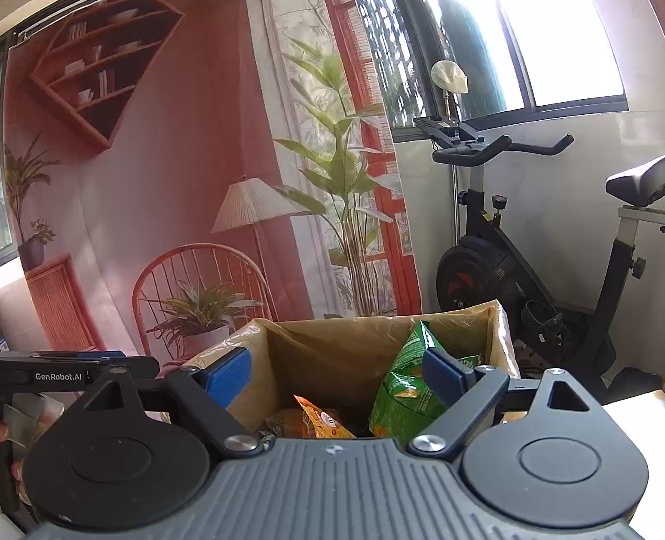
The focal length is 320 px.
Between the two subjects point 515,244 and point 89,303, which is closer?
point 89,303

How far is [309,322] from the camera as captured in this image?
0.391m

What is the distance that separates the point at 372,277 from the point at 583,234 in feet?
2.603

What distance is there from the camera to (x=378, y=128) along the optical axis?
950mm

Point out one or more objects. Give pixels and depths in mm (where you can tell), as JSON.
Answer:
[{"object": "orange snack bag", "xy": [316, 419]}, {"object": "green snack bag", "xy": [402, 380], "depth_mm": 252}, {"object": "box", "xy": [337, 346], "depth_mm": 366}]

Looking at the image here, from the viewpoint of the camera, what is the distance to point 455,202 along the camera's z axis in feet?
4.745

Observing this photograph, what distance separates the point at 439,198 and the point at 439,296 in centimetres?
46.9

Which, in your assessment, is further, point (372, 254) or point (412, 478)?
point (372, 254)

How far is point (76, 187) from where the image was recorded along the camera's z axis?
65.6cm

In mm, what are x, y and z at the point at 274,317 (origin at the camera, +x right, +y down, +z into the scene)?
(-171, 142, 939)

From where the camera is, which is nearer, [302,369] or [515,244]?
[302,369]

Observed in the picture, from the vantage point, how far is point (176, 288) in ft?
2.673

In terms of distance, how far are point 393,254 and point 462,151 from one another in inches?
16.05

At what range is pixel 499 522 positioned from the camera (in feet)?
0.108

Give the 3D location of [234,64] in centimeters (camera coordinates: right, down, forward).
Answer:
(-28.2, -59.4, 75.6)

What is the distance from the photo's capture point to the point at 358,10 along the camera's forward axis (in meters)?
0.846

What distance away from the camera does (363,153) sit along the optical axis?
950mm

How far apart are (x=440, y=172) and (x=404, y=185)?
0.738 ft
